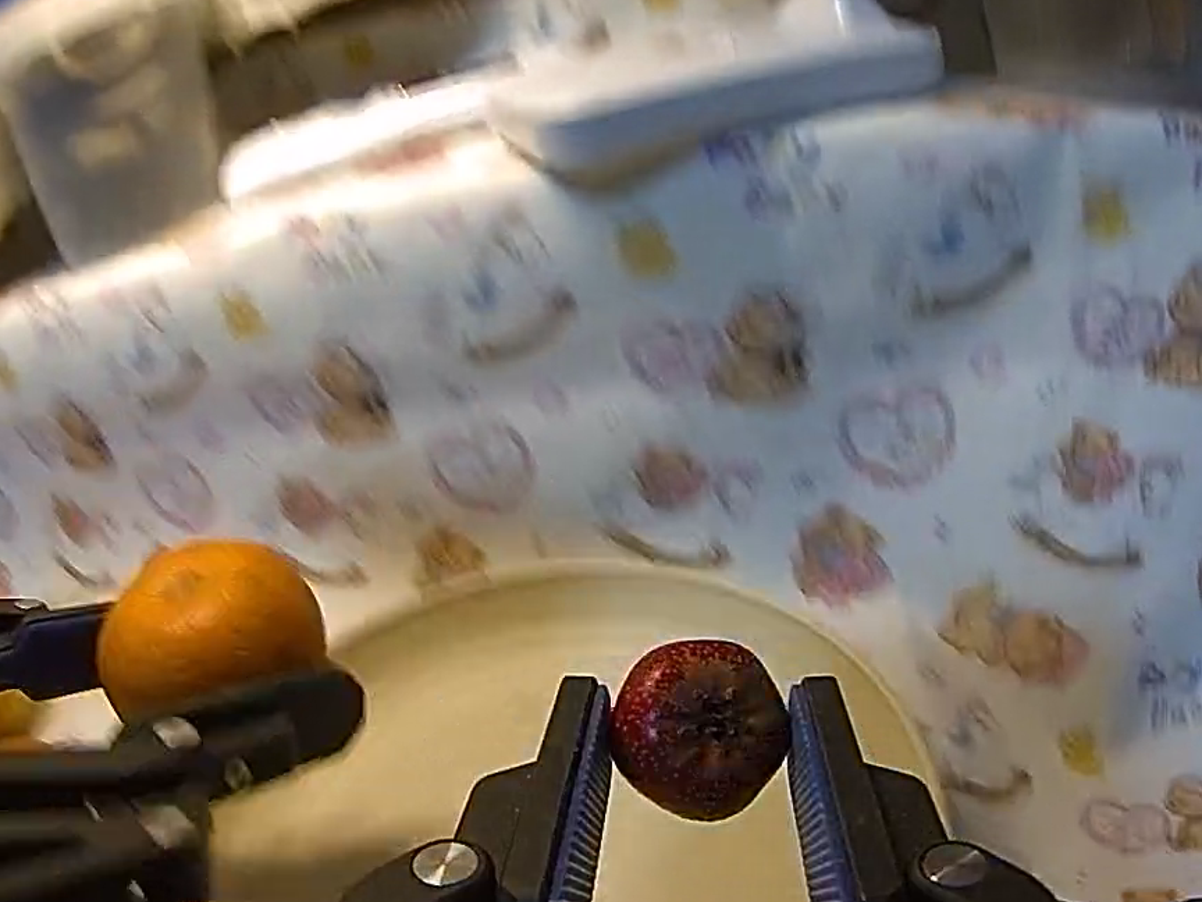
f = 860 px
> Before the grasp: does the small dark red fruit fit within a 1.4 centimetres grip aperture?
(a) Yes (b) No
(b) No
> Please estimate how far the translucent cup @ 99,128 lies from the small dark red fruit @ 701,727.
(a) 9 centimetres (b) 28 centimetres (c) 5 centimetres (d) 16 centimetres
(b) 28 centimetres
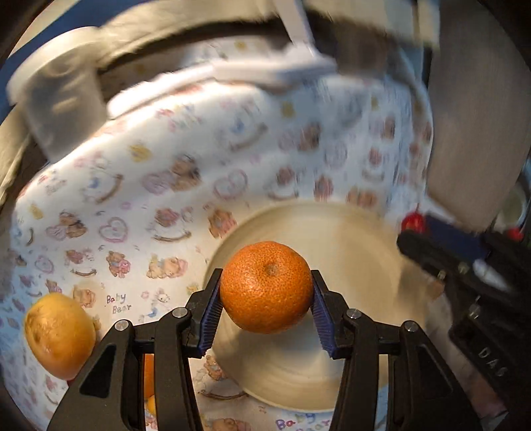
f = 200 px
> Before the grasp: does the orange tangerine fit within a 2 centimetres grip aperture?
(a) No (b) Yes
(a) No
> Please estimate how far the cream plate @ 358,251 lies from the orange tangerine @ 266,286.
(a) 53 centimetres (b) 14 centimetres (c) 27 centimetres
(b) 14 centimetres
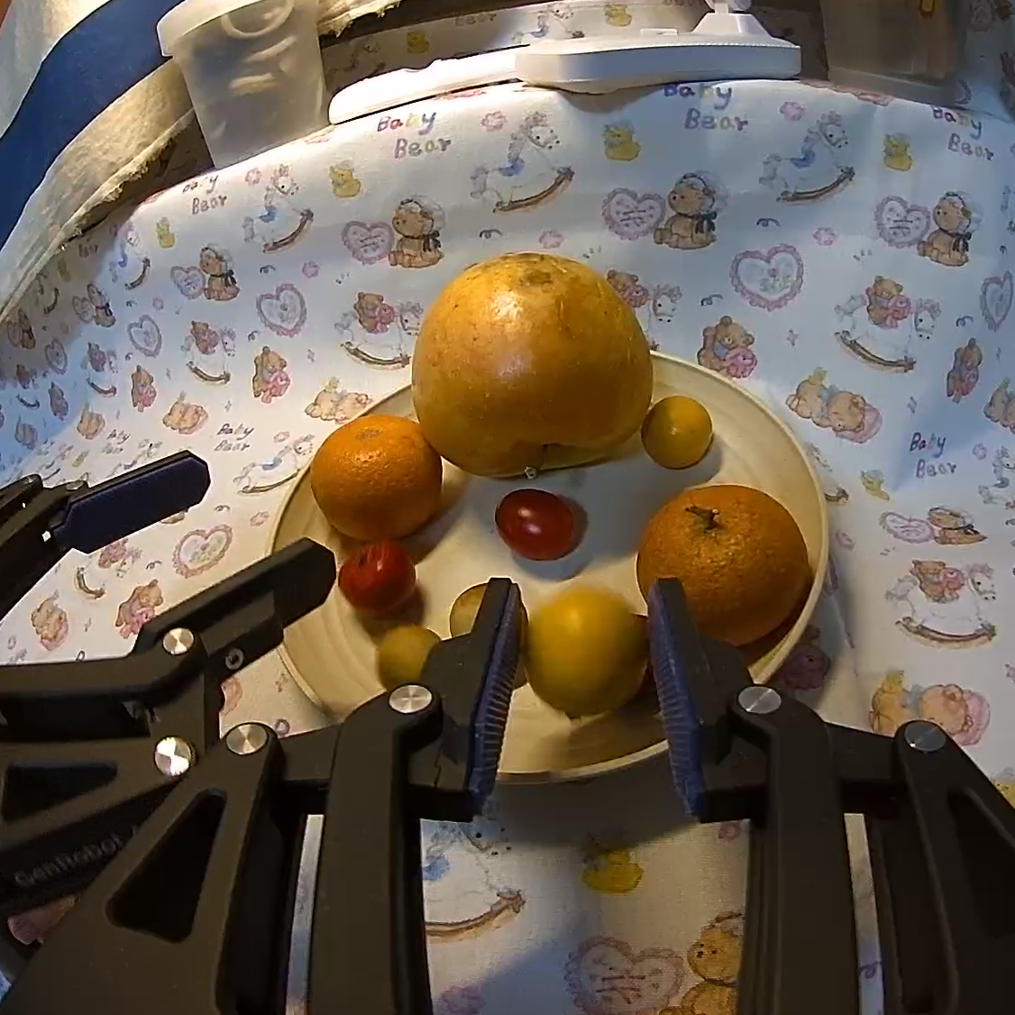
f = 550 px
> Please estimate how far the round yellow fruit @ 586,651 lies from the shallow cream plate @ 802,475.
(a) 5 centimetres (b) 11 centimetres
(b) 11 centimetres
